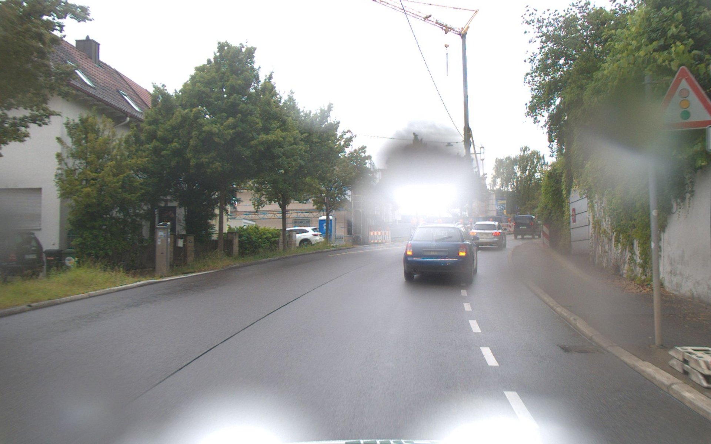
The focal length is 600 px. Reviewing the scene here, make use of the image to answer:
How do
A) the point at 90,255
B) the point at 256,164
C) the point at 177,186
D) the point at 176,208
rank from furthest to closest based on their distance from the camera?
1. the point at 176,208
2. the point at 177,186
3. the point at 256,164
4. the point at 90,255

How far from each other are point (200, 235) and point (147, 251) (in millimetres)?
4351

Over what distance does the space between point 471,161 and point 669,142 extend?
5247 centimetres

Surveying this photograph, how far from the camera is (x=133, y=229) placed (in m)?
21.9

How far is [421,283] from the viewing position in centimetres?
1488

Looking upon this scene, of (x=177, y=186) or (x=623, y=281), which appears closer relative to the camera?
(x=623, y=281)

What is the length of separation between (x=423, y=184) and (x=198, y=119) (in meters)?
32.0

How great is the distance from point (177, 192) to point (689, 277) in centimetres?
1802

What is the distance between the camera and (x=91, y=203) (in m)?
18.8

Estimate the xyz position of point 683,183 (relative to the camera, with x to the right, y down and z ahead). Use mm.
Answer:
(5937, -617, 11019)

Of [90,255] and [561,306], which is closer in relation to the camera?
[561,306]

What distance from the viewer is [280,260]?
24569 mm

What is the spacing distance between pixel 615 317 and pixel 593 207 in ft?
30.7

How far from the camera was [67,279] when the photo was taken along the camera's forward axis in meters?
13.2

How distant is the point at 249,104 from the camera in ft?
69.6

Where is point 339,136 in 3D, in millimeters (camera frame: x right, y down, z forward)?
(-1255, -4533, 34798)

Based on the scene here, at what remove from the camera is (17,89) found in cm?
1067

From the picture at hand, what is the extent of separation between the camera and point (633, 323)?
873 cm

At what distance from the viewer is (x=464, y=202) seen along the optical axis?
62.2 metres

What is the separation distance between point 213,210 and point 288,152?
22.0 feet

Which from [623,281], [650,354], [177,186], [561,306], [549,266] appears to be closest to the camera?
[650,354]

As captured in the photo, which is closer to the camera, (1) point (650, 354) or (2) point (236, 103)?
(1) point (650, 354)

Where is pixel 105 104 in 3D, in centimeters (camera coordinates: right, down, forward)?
(-949, -403, 2220)
